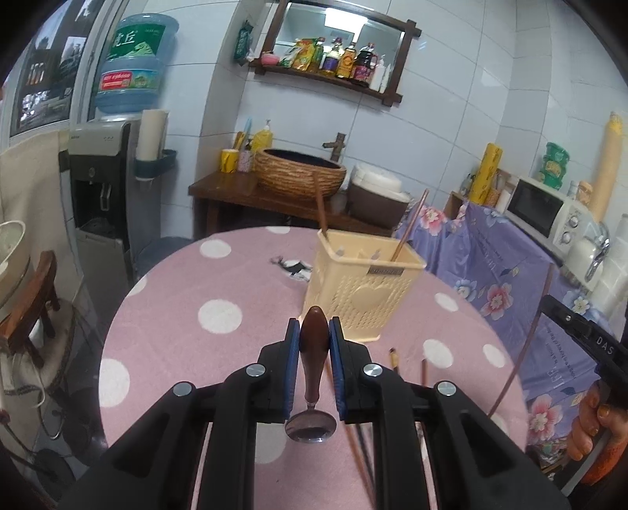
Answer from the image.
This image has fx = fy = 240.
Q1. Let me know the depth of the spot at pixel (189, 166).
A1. 786 mm

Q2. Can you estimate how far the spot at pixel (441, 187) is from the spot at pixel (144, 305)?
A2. 1461 mm

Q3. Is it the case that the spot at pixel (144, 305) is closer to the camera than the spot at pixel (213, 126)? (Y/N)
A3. Y

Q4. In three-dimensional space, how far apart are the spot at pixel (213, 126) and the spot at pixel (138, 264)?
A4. 622 mm

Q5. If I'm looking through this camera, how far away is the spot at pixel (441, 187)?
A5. 1228 mm

